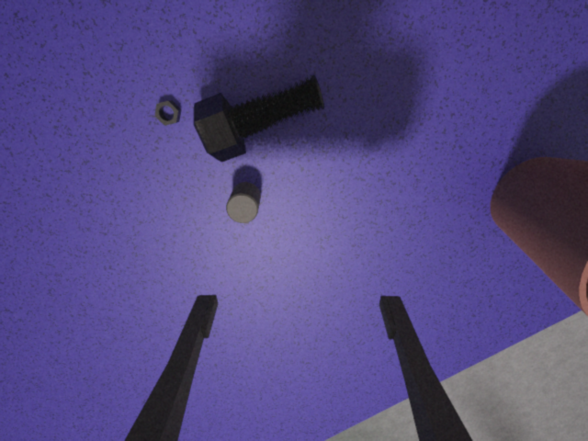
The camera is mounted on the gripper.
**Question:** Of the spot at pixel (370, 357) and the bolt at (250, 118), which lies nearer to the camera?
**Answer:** The bolt at (250, 118)

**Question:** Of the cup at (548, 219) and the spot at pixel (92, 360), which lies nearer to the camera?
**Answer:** The cup at (548, 219)

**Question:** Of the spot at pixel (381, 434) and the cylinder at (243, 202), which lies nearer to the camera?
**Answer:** The cylinder at (243, 202)

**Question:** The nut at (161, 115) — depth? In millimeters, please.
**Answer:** 185 millimeters

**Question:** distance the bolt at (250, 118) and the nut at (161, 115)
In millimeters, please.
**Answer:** 58 millimeters

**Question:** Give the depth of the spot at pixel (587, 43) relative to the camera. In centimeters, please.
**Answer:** 18.1 centimeters

